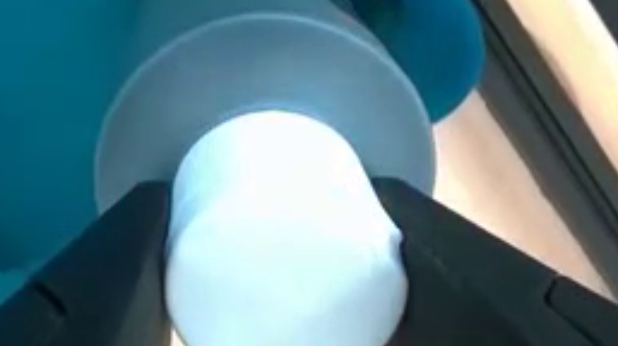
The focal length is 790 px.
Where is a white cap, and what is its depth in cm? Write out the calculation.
Location: (282, 277)
Endpoints: (169, 247), (397, 247)
Span in pixels = 397 - 169 = 228 px
Physical span ~ 2.5 cm
Distance from the camera = focal length * physical span / span in pixels = 790 * 2.5 / 228 = 8.7 cm
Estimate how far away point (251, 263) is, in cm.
8.5
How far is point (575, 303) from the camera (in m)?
0.069
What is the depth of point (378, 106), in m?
0.108
